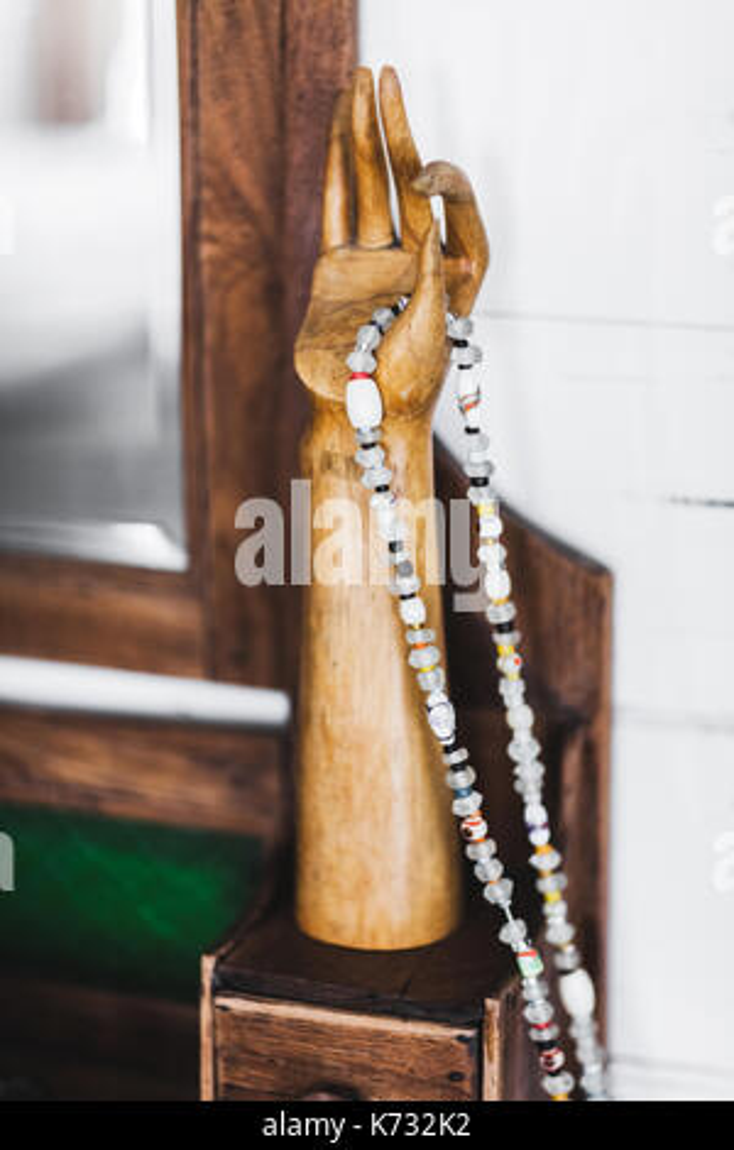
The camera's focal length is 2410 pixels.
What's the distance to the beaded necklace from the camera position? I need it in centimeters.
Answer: 99.8
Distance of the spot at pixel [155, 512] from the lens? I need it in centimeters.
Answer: 112.7
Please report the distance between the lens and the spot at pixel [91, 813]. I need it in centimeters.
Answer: 115.9
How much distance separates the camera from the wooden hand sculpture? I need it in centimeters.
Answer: 99.0
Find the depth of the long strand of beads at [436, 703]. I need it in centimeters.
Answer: 97.9
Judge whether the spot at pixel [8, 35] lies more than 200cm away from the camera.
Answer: no
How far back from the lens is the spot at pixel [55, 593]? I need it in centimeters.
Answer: 114.5
